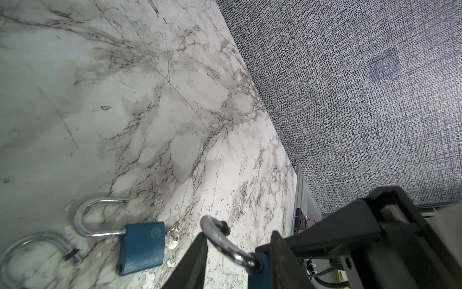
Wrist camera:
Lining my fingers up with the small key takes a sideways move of 0.073 metres left.
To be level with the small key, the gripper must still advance 0.060 metres.
